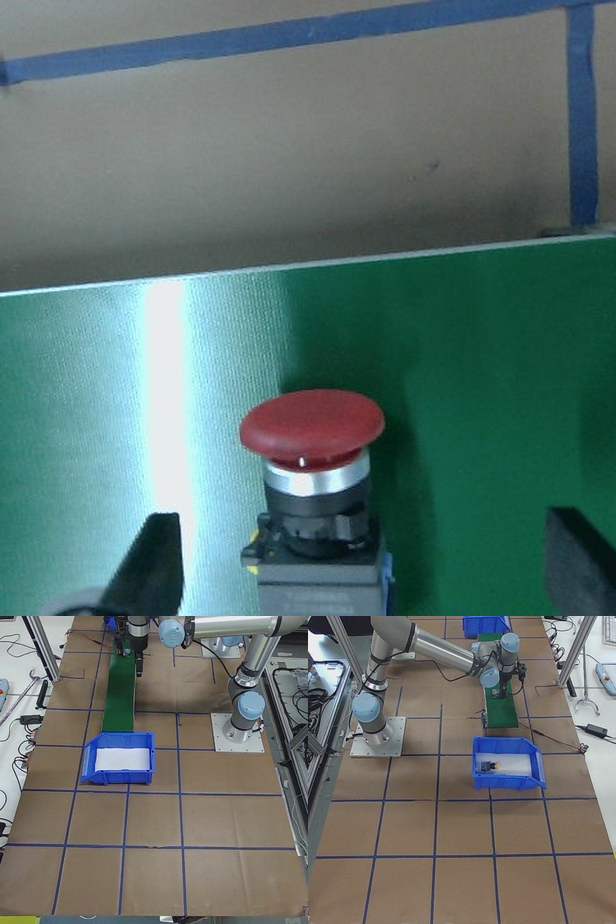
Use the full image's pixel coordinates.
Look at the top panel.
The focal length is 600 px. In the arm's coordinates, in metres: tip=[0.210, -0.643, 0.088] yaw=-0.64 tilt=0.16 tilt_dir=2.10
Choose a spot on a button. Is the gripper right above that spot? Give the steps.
Button: pixel (315, 475)
Spot straight below the gripper: (360, 520)
Offset right in the image ≈ -0.012 m
Offset up in the image ≈ 0.014 m
Image right, in the arm's axes = (cos(yaw), sin(yaw)) = (cos(-0.64), sin(-0.64)) = (0.802, -0.597)
Image up, in the arm's axes = (-sin(yaw), cos(yaw)) = (0.597, 0.802)
Move = offset right × image right + offset up × image up = -0.012 × (0.802, -0.597) + 0.014 × (0.597, 0.802) = (-0.001, 0.018) m
New position = tip + move = (0.210, -0.643) + (-0.001, 0.018) = (0.209, -0.625) m
Length of the move = √((-0.001)² + 0.018²) = 0.018 m
Lined up (within 0.02 m)? 0.018 < 0.02, so yes
